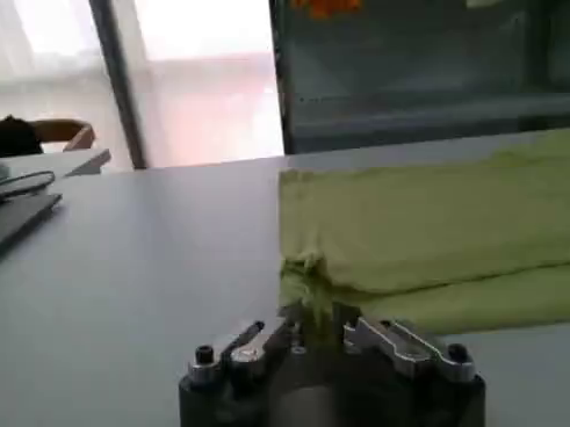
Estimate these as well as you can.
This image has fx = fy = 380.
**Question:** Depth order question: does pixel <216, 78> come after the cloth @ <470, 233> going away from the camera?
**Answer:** Yes.

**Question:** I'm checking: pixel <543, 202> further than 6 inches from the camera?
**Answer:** Yes.

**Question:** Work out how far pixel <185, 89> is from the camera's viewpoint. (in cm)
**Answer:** 165.7 centimetres.

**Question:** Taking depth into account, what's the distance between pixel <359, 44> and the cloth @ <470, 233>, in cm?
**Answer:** 122.7 centimetres.

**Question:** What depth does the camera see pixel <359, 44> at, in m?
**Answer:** 1.362 metres.

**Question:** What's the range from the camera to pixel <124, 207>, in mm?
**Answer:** 458 millimetres.

